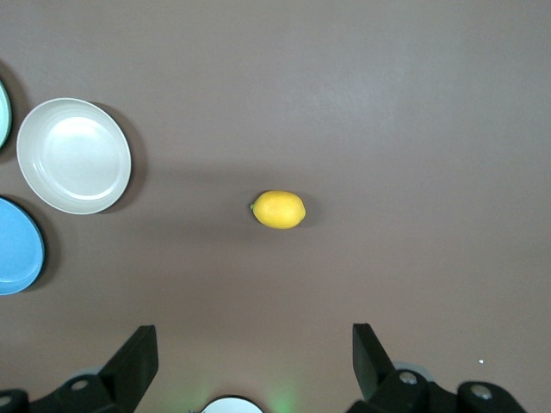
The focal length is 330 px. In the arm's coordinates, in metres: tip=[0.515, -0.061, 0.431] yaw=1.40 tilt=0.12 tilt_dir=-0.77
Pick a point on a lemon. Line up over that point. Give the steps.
Lemon: at (280, 210)
Spot straight below the gripper: (284, 193)
Gap right in the image ≈ -0.006 m
Gap up in the image ≈ -0.025 m
Image right, in the arm's axes = (cos(yaw), sin(yaw)) = (cos(1.40), sin(1.40)) = (0.170, 0.985)
Image up, in the arm's axes = (-sin(yaw), cos(yaw)) = (-0.985, 0.170)
Move = gap right * image right + gap up * image up = -0.006 * (0.170, 0.985) + (-0.025) * (-0.985, 0.170) = (0.024, -0.010) m
New position = tip + move = (0.515, -0.061) + (0.024, -0.010) = (0.539, -0.071) m
Distance to move = sqrt(0.024^2 + (-0.010)^2) = 0.026 m
Lined up to begin with (within 0.02 m)? 0.026 >= 0.02, so no
